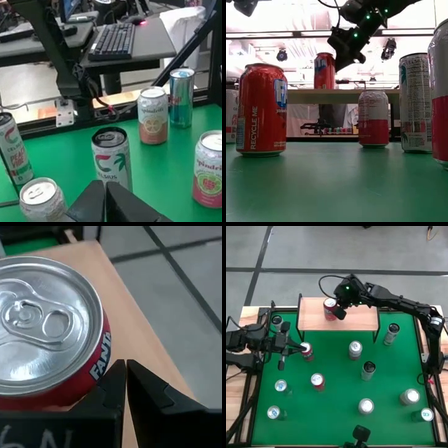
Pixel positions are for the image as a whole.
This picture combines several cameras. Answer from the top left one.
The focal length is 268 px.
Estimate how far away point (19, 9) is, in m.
0.500
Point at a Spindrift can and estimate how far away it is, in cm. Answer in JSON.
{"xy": [216, 168], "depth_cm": 39.7}
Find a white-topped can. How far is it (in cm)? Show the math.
Pixel: (39, 204)
Opposite edges: (24, 214), (64, 196)
Apparent size = √((64 - 24)² + (214 - 196)²) = 44 px
True size ≈ 6.1 cm
Depth = focal length × true size / apparent size = 268 × 6.1 / 44 = 37.2 cm
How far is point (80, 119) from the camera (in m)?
0.752
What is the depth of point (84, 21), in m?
1.230
